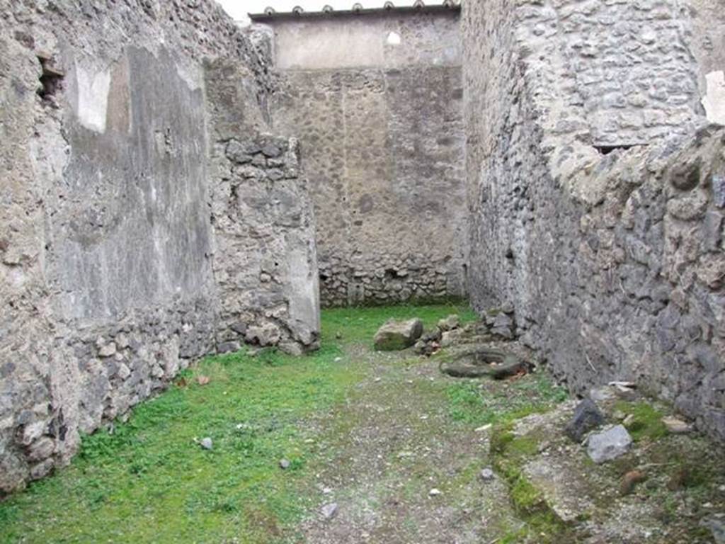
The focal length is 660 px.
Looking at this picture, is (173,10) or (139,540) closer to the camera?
(139,540)

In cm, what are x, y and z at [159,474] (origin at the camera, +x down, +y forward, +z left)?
(114, 372, 114)

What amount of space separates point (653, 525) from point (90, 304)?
358 centimetres

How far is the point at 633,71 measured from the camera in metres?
5.89

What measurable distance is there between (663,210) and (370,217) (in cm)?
873

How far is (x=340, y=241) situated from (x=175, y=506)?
8.57m

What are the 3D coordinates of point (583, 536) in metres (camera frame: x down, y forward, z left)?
(0.92, 2.29, -0.77)

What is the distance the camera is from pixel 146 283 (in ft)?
17.4

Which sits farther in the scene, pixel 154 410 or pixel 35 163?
pixel 154 410

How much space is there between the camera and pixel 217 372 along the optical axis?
600 cm

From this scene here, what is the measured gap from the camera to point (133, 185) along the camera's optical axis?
5.11 meters

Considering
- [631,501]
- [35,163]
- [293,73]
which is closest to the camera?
[631,501]

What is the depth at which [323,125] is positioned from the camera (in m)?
11.7

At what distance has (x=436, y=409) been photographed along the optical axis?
4746mm

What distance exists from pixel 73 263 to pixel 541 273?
3.61 metres

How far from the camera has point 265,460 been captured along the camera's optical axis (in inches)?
151

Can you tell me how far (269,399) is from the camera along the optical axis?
16.9ft

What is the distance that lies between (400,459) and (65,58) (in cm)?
325

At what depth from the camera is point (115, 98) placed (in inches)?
191

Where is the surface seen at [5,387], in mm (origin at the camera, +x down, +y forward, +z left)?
(599, 3416, 1848)

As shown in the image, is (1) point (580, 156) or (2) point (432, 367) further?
(2) point (432, 367)

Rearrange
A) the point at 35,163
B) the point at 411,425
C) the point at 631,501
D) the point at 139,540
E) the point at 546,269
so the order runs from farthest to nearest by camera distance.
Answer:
the point at 546,269, the point at 411,425, the point at 35,163, the point at 139,540, the point at 631,501

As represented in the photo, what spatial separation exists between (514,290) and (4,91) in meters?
4.91
